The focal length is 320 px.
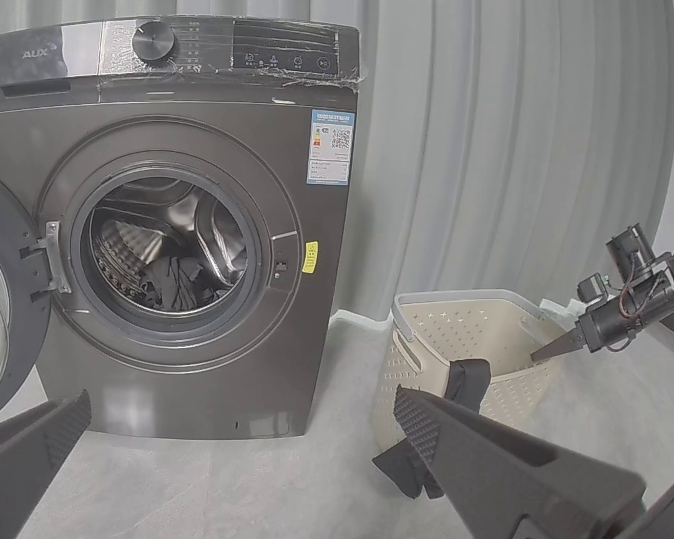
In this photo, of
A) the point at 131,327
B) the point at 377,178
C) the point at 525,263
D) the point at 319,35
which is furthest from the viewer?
the point at 525,263

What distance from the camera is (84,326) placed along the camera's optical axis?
0.472 meters

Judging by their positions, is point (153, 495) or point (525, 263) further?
point (525, 263)

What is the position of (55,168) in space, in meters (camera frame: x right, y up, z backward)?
(-0.414, 0.148, -0.347)

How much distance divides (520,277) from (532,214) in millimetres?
300

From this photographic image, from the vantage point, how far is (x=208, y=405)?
625 millimetres

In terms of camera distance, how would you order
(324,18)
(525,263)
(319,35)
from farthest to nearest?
1. (525,263)
2. (324,18)
3. (319,35)

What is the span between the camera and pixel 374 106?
100.5 cm

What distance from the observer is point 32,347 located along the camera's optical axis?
371mm

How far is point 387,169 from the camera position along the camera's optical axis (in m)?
1.075

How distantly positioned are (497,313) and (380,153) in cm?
59.9

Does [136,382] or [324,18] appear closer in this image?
[136,382]

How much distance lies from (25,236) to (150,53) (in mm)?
327

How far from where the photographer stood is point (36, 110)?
0.968ft

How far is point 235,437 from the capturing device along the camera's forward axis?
69.4 cm

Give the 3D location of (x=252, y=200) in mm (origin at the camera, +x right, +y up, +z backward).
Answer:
(-127, 106, -479)

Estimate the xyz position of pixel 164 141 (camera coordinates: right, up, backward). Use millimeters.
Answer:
(-240, 184, -394)

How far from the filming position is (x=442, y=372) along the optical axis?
563mm

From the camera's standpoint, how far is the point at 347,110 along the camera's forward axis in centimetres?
45.7

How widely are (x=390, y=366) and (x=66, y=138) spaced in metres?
0.765

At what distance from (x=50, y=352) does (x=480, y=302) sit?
99.4 cm

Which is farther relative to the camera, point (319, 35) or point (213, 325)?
point (213, 325)

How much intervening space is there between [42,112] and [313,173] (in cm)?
42.6
